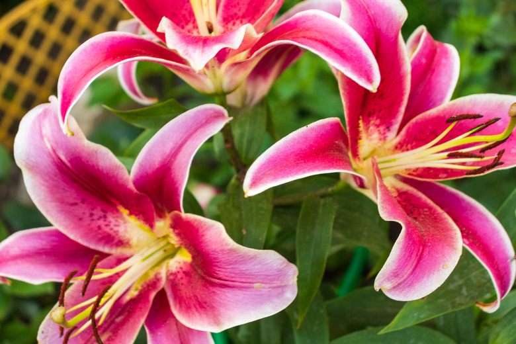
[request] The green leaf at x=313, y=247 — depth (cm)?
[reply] 52.7 centimetres
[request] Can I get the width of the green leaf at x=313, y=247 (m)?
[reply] 0.024 metres
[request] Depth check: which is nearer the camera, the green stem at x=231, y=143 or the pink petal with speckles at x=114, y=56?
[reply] the pink petal with speckles
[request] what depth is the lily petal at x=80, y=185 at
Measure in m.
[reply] 0.496 metres
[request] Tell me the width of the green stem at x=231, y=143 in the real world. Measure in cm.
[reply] 0.7 centimetres
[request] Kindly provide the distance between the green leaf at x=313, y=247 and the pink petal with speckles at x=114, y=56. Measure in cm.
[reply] 19.2 centimetres
